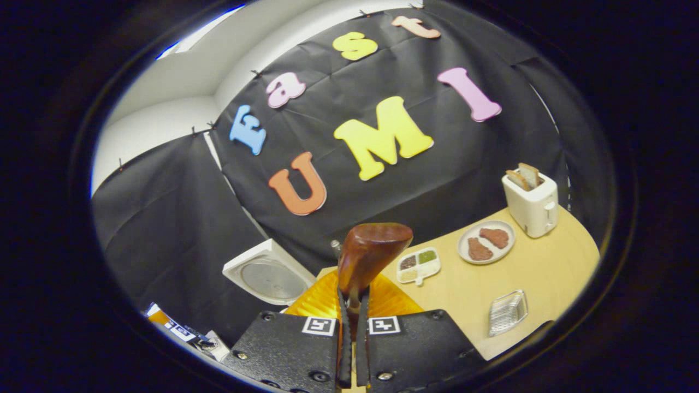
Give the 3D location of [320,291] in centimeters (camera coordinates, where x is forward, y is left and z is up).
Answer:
(10.3, 2.1, -7.1)

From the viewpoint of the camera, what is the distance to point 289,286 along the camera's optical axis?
401 mm

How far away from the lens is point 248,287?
1.275 feet

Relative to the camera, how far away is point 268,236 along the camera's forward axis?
994 millimetres

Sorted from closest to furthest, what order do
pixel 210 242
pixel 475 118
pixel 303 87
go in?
pixel 475 118, pixel 303 87, pixel 210 242

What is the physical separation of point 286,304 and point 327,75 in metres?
1.131

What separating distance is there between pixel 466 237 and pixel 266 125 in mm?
1130

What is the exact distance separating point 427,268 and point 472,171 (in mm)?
483

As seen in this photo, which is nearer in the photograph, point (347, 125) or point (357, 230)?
point (357, 230)

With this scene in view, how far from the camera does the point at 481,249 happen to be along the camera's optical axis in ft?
1.406

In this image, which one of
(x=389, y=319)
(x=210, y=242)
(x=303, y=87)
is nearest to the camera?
(x=389, y=319)

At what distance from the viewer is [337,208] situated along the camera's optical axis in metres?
0.860

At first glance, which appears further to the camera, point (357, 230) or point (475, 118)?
point (475, 118)

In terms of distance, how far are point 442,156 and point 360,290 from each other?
711 mm

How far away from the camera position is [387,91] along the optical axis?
638 millimetres

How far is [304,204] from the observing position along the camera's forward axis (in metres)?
0.887

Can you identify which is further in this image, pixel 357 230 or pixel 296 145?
pixel 296 145

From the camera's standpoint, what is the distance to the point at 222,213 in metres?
0.867

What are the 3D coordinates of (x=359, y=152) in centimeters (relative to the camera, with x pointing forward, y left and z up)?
(76.5, -3.5, 24.7)

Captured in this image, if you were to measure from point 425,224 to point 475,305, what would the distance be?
0.495 metres

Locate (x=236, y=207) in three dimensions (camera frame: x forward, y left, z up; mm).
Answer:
(873, 682, -52)

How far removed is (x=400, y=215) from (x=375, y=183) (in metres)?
0.198

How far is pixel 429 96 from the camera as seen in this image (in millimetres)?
580
